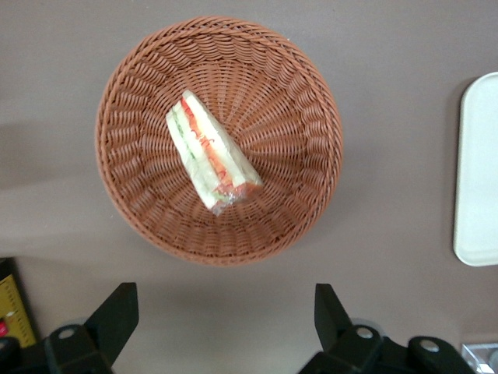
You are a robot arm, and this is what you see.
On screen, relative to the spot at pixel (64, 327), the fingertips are higher.
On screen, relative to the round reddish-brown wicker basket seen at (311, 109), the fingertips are lower.
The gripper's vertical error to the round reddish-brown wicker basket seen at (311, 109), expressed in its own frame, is 11.5 cm up.
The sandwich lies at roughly 30.9 cm from the camera.
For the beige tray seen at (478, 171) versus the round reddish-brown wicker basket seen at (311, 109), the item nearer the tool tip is the round reddish-brown wicker basket.
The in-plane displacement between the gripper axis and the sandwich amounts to 2.9 cm to the left and 6.7 cm up.
